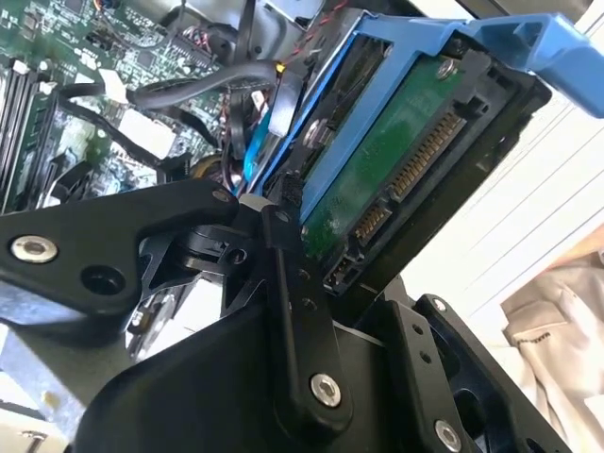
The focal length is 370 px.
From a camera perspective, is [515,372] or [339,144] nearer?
[339,144]

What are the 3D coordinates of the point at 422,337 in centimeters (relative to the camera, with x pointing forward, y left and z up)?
(9.2, -3.0, -2.8)

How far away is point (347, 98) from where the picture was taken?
14.5 cm

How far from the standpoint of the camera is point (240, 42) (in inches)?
8.45

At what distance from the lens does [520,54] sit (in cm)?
8.2

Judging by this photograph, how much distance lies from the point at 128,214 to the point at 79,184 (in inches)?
10.77

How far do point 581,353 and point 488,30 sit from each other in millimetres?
630

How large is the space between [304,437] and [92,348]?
0.04m

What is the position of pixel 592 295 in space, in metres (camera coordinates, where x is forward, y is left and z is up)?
(0.626, -0.493, -0.119)

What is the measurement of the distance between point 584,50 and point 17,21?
0.36 m

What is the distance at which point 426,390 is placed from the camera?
0.08 meters

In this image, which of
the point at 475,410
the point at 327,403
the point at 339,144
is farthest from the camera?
the point at 339,144

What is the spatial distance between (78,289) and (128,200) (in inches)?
1.16

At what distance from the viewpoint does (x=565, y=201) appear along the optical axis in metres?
0.39

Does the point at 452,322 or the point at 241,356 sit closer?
the point at 241,356

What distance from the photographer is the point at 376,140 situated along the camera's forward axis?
0.12 meters

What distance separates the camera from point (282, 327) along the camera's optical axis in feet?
0.24

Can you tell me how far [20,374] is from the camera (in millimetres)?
63

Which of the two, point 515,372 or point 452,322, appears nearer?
point 452,322

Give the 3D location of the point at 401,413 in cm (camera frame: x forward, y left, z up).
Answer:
(7.4, -2.0, -3.7)

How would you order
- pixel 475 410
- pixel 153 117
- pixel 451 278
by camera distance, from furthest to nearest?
pixel 451 278 → pixel 153 117 → pixel 475 410

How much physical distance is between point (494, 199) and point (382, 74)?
317 millimetres

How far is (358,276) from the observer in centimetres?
10.8
